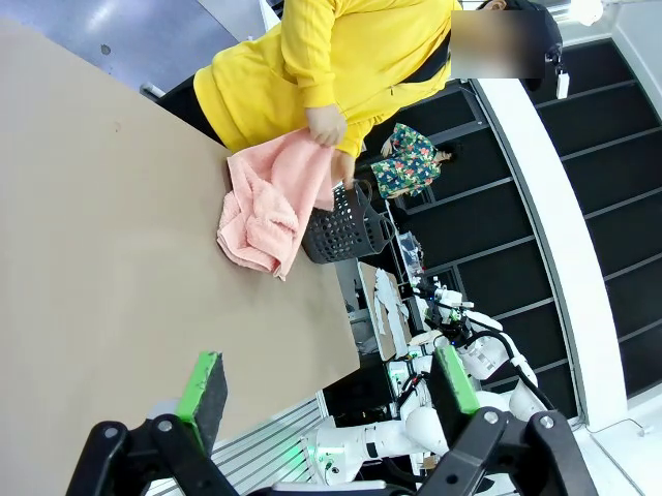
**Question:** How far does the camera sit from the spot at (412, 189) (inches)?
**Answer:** 129.4 inches

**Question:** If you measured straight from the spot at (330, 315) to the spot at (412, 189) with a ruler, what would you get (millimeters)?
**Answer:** 2405 millimeters

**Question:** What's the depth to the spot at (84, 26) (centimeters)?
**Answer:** 143.3 centimeters

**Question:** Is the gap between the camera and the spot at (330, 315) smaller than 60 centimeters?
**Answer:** no

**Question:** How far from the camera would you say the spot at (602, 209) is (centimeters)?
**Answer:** 367.5 centimeters

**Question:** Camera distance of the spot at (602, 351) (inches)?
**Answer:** 139.1 inches

